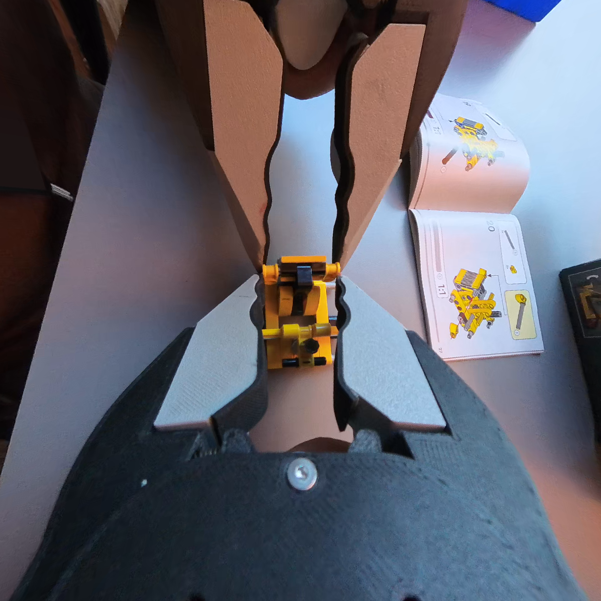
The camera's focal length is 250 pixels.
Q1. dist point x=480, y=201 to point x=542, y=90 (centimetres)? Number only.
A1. 18.5

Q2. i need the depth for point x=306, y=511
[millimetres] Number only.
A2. 45

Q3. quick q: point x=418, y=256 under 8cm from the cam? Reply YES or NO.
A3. NO

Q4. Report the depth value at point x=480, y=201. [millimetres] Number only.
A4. 212

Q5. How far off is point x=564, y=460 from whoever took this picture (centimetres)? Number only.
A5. 18.8

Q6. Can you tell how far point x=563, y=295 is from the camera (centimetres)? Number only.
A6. 21.9

